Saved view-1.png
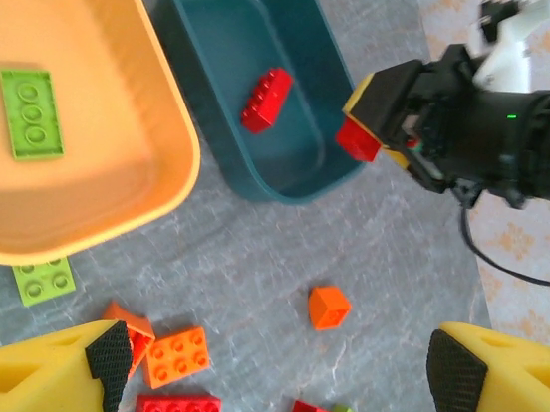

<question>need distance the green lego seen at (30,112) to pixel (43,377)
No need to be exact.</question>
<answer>27 centimeters</answer>
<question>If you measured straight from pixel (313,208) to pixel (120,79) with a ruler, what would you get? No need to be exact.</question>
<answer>23 centimeters</answer>
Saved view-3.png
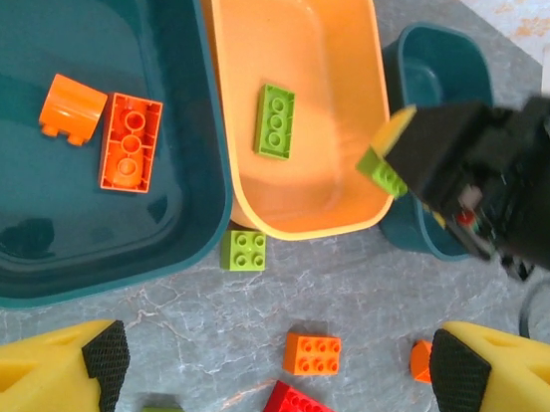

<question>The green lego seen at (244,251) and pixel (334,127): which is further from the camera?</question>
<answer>pixel (334,127)</answer>
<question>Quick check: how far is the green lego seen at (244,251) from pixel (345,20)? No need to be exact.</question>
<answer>24 centimeters</answer>
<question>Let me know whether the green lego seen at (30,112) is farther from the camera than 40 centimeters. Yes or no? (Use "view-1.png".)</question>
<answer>no</answer>
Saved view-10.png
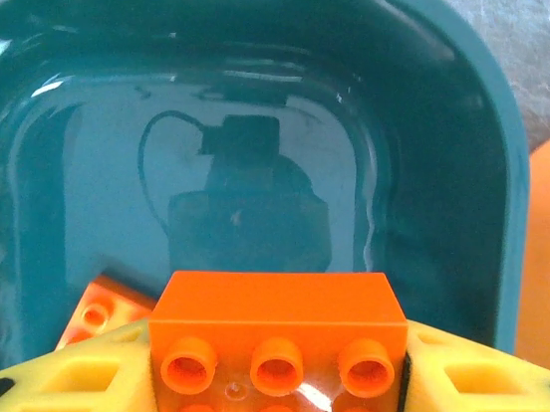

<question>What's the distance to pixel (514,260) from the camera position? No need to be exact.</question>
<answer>9 centimeters</answer>
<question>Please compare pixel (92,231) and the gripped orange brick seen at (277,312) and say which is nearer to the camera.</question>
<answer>the gripped orange brick seen at (277,312)</answer>
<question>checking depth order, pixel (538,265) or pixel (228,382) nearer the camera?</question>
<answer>pixel (228,382)</answer>
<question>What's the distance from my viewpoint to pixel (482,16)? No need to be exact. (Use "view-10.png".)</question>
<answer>14 centimeters</answer>
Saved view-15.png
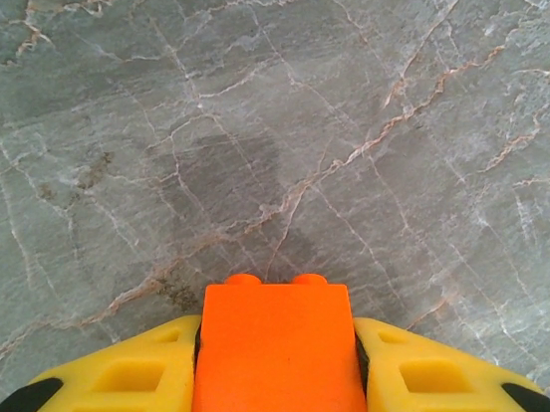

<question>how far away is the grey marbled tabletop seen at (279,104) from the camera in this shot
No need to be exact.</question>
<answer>10 centimeters</answer>
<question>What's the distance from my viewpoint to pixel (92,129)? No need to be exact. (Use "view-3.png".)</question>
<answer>26 centimeters</answer>
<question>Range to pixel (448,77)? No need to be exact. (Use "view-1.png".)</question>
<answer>23 centimeters</answer>
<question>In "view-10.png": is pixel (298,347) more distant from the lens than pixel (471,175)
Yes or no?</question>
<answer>no</answer>
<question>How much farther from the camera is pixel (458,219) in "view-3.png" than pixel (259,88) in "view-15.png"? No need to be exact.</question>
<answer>9 centimeters</answer>
